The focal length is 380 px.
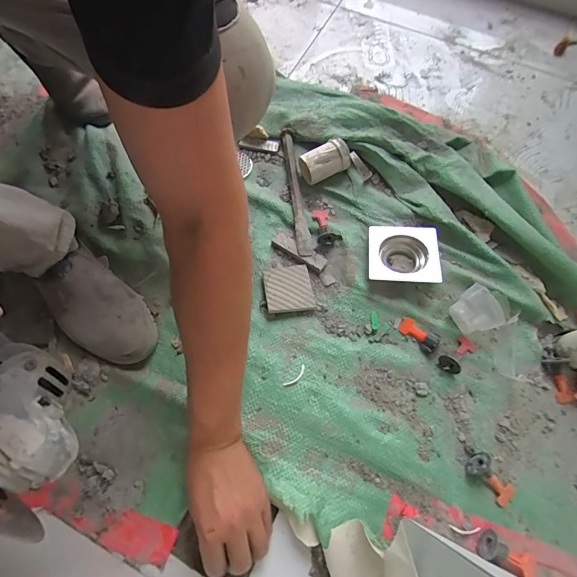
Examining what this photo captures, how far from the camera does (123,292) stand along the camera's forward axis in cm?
52.2

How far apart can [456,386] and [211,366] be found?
33.5cm

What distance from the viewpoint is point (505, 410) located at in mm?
503

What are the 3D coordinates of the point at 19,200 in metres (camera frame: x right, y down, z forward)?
(-0.302, -0.099, 0.422)

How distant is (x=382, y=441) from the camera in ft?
1.577

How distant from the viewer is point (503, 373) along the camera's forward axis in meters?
0.516

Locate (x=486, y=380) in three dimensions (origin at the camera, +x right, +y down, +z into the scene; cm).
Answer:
(27.2, 12.7, 51.5)

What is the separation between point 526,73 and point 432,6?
25.7cm

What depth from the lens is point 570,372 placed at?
20.44 inches

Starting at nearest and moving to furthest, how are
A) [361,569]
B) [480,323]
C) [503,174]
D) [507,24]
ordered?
1. [361,569]
2. [480,323]
3. [503,174]
4. [507,24]

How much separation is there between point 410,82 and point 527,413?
629mm

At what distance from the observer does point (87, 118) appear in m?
0.682

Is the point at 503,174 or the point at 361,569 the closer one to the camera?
the point at 361,569

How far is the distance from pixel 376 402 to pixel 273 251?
26.9 cm

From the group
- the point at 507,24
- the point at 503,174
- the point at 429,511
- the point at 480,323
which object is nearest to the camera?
the point at 429,511

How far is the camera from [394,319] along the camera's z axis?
54.6cm

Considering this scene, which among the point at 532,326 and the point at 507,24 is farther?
the point at 507,24

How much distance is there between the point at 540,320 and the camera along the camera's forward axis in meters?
0.543

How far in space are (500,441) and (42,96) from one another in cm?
98.6

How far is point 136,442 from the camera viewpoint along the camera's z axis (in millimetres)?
491

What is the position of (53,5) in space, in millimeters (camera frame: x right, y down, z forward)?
(-238, -287, 381)

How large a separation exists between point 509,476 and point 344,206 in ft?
1.443

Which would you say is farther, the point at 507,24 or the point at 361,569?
the point at 507,24
